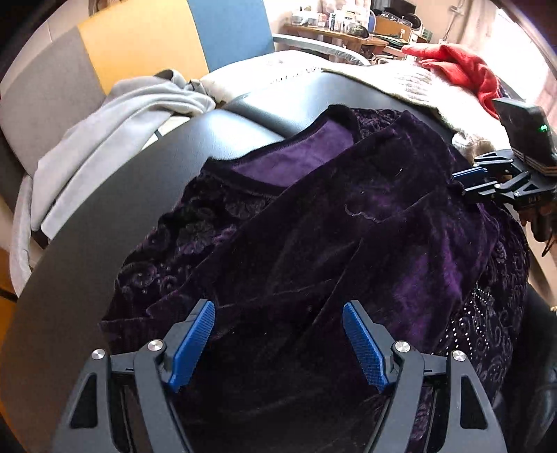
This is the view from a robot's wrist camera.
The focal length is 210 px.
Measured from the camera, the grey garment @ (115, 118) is 32.5 centimeters away.
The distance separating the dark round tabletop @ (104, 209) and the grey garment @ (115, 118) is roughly 33.0 centimeters.
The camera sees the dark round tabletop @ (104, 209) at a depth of 18.9 centimeters.
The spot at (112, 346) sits 11.7 centimeters from the camera.
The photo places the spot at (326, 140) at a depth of 22.3 centimeters.
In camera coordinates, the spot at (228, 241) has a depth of 15.9 centimeters.
